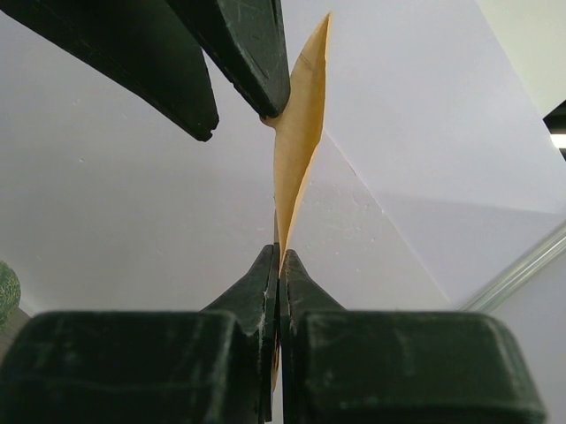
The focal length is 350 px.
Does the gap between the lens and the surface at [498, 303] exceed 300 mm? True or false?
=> true
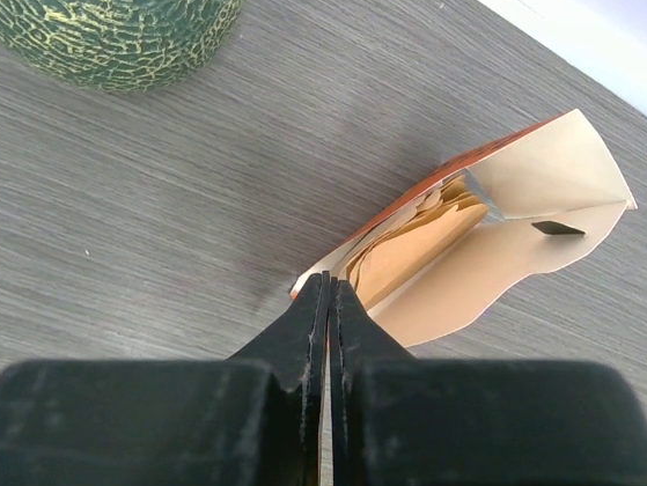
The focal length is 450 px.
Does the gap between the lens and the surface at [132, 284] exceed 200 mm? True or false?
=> true
